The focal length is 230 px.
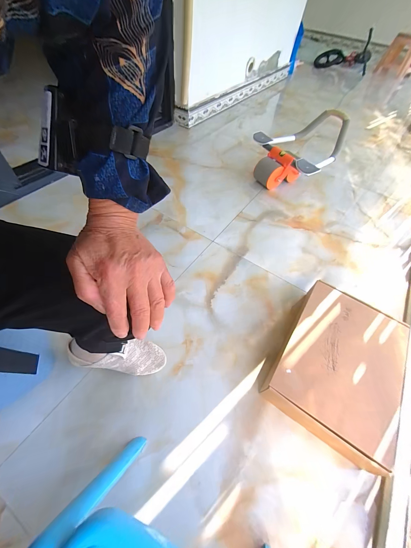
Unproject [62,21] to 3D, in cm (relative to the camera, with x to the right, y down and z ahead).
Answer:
(-9.0, -15.9, 14.2)

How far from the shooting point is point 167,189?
26.1 cm

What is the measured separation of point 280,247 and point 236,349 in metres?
0.441

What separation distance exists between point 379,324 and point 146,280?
0.646 meters

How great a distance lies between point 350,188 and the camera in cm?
113.4

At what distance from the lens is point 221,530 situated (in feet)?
1.361

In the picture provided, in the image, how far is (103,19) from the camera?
0.151 meters

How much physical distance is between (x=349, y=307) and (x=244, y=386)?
1.162 ft

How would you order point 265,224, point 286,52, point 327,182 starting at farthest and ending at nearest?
point 286,52 → point 327,182 → point 265,224

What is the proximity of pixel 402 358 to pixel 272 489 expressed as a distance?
17.08 inches

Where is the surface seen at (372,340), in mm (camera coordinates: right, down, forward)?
(422, 167, 570)

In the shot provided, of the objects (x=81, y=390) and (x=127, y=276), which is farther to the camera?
(x=81, y=390)

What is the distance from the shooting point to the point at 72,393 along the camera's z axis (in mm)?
515

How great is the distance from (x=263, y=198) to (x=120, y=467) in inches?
39.75

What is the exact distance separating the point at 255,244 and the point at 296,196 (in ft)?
1.263

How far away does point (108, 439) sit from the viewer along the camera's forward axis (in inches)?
18.72

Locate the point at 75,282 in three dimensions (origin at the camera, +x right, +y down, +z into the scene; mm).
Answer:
(-121, 8, 210)

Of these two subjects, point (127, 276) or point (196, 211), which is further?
point (196, 211)

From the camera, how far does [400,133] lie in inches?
65.22

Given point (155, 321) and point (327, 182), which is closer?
point (155, 321)

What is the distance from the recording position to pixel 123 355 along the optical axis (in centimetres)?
51.6

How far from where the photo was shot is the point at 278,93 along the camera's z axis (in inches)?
82.59

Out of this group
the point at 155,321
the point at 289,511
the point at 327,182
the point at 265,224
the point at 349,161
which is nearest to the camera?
the point at 155,321
